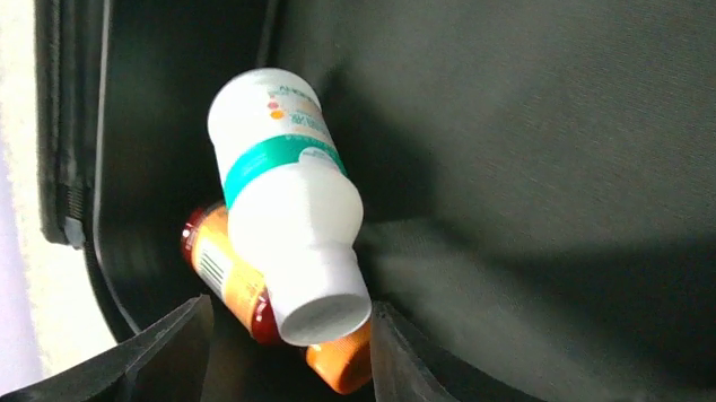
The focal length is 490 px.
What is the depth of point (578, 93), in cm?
13.4
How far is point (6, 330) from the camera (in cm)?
69.6
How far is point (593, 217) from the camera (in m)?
0.136
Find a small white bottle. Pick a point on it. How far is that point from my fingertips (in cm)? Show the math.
Where the fingertips would meet: at (288, 310), depth ≈ 14.9 cm
Small white bottle: at (293, 199), depth ≈ 14.5 cm
Forward = object depth - fingertip depth = 14.5 - 14.9 = -0.4 cm
Right of the fingertips ≈ 0.2 cm
Down from the fingertips ≈ -3.3 cm
Total distance = sqrt(forward^2 + right^2 + down^2) = sqrt((-0.4)^2 + 0.2^2 + (-3.3)^2) = 3.3 cm
